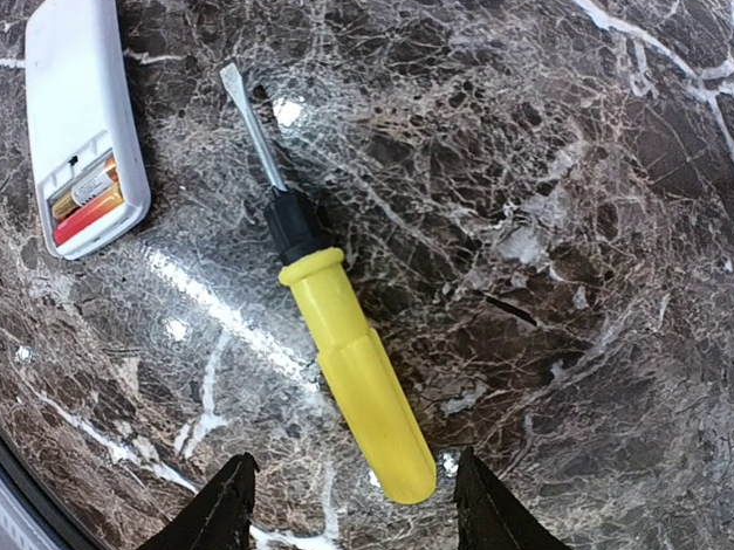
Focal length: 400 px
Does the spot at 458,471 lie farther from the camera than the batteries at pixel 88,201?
No.

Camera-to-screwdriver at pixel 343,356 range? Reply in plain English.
10.7 centimeters or so.

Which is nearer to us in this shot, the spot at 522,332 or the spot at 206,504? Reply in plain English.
Should be the spot at 206,504.

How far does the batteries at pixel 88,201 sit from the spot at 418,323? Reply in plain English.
Looks like 12.6 centimeters.

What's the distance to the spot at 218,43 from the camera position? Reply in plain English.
About 12.1 centimeters.

